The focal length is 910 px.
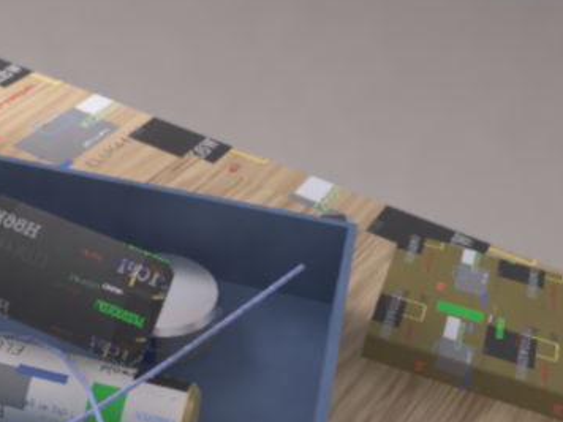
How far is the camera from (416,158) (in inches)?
86.57

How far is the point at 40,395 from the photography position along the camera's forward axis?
0.518 meters

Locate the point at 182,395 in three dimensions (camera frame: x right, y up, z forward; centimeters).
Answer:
(-5.7, -10.7, 52.4)

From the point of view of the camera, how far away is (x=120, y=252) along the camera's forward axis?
53.9cm

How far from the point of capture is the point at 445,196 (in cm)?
208.2

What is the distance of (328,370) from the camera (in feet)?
1.740

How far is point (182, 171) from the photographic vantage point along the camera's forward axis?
31.93 inches

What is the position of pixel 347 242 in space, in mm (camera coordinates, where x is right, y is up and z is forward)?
(44, -21, 631)

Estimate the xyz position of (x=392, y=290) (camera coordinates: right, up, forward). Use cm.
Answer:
(8.0, -5.7, 67.9)

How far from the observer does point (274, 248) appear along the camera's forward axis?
2.187 ft

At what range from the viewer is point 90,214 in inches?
26.61

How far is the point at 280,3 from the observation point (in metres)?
2.864
